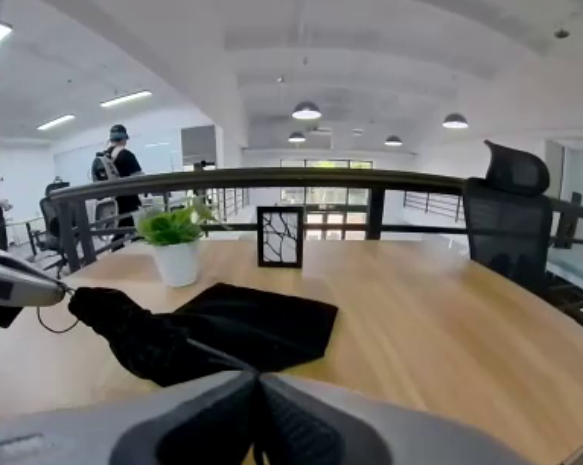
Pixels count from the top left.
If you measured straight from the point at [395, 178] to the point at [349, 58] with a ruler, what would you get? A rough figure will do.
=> 434 centimetres
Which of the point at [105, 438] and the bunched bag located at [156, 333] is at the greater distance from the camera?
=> the bunched bag located at [156, 333]
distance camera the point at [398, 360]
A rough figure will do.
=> 26 centimetres
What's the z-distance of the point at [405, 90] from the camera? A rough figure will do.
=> 474 centimetres
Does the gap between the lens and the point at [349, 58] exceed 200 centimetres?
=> yes
